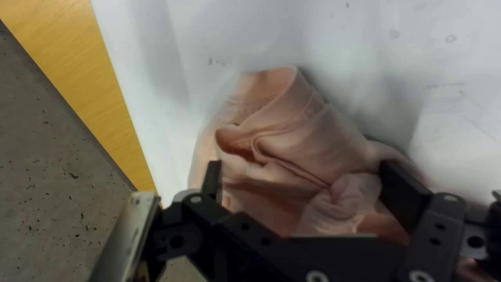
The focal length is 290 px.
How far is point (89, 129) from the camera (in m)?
0.40
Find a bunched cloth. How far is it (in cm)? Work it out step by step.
Position in the image: (313, 145)
Edges: (217, 113), (381, 207)
Apparent span = sqrt((381 - 217)**2 + (207 - 113)**2) = 189 px
Real span ~ 10.3 cm
Depth = focal length * real span / apparent span = 290 * 10.3 / 189 = 15.8 cm
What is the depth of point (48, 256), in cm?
29.7
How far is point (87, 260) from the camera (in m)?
0.33
